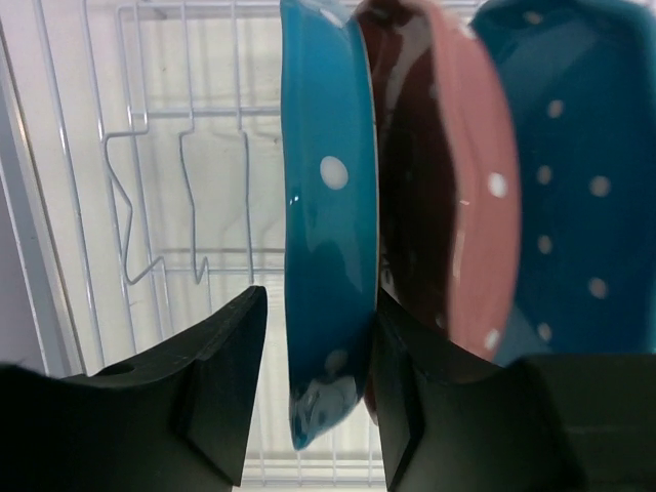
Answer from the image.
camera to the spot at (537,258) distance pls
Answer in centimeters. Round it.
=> 17 cm
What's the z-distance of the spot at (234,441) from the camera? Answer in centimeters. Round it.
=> 10 cm
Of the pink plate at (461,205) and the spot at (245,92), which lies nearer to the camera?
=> the pink plate at (461,205)
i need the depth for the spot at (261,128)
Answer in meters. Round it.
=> 0.28 m
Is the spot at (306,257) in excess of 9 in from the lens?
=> no
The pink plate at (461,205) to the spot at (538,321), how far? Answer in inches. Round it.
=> 4 in
